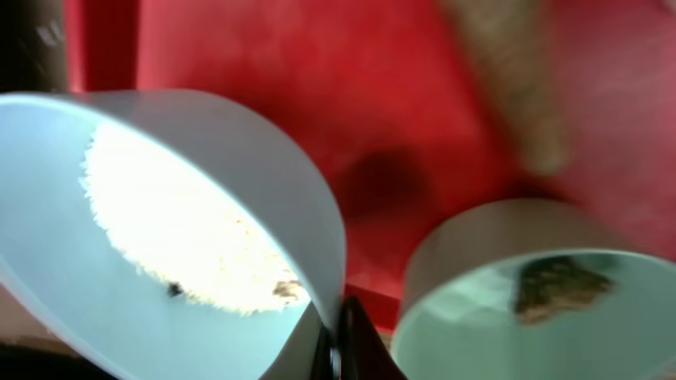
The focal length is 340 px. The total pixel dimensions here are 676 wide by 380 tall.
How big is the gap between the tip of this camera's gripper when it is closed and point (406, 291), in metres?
0.07

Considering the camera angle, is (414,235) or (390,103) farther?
(414,235)

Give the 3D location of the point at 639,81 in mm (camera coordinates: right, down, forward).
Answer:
(110, -40, 124)

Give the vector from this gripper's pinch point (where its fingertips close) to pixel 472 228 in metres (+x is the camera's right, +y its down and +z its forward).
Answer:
(0.056, -0.018, 0.046)

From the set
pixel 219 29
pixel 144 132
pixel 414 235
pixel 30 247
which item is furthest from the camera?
pixel 414 235

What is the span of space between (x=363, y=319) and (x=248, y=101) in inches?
3.86

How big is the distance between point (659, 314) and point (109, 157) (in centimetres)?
21.2

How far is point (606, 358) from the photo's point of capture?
16.2 centimetres

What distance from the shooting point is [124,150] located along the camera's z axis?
96 mm

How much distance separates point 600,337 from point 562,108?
0.380ft

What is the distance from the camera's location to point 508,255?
4.54 inches

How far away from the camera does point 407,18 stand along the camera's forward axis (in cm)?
11.6

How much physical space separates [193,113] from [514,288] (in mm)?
180

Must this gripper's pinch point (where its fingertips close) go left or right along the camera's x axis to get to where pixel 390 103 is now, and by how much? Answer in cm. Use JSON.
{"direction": "right", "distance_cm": 2.1}

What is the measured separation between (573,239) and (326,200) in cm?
8.6

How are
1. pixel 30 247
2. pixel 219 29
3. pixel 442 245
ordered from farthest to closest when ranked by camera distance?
1. pixel 442 245
2. pixel 219 29
3. pixel 30 247

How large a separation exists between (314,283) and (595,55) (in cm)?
12.6

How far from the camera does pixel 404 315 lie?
0.14 m

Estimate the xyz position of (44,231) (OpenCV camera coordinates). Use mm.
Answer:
(-89, 12, 103)

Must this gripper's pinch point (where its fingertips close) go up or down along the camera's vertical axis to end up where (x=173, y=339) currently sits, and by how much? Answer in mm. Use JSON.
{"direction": "down", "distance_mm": 20}

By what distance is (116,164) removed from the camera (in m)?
0.10

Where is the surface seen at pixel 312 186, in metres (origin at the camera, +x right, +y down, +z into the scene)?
(-0.007, -0.001, 0.094)

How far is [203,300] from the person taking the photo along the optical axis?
0.13 metres

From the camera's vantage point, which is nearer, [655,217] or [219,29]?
[219,29]

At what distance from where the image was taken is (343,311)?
87 millimetres

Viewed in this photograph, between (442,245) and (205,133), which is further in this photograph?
(442,245)

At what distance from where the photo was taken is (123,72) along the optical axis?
0.13 meters
